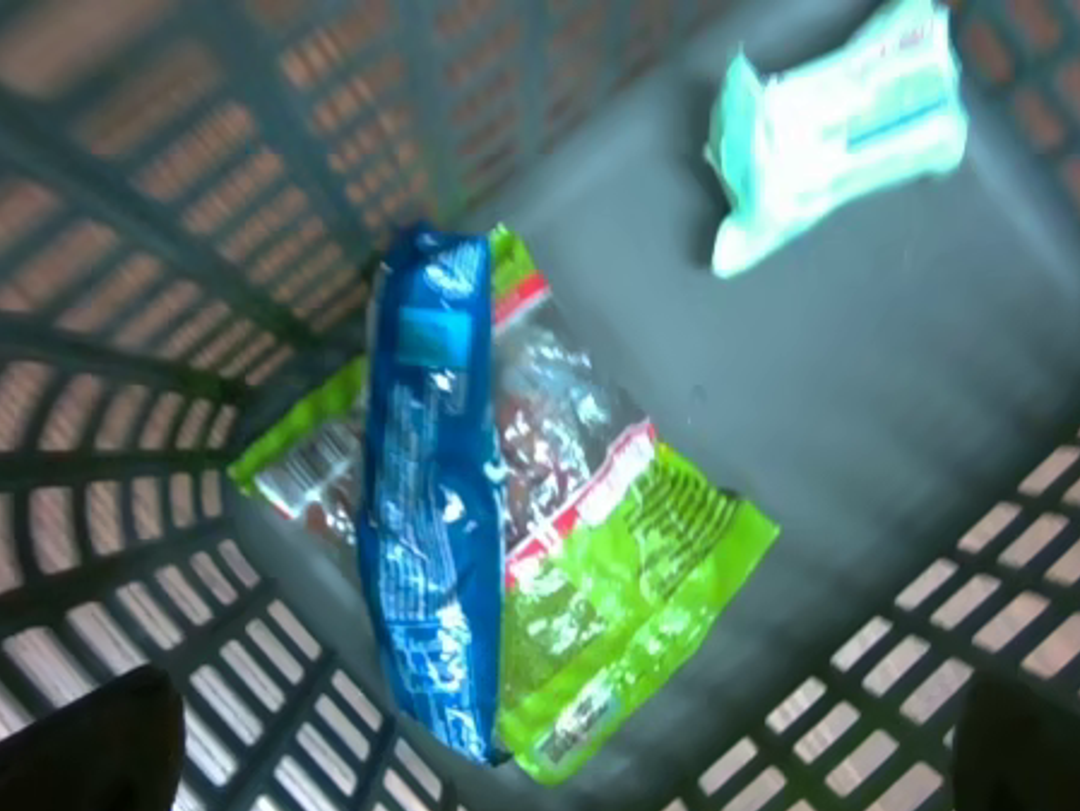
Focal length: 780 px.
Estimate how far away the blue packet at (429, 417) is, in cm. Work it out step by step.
Actual span ~ 16.7 cm
Edge pixels: (429, 229), (429, 727)
Span in pixels = 727 - 229 = 498 px
Depth = focal length * actual span / span in pixels = 780 * 16.7 / 498 = 26.2 cm
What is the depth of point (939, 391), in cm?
34.1
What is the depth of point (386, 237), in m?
0.26
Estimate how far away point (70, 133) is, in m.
0.13
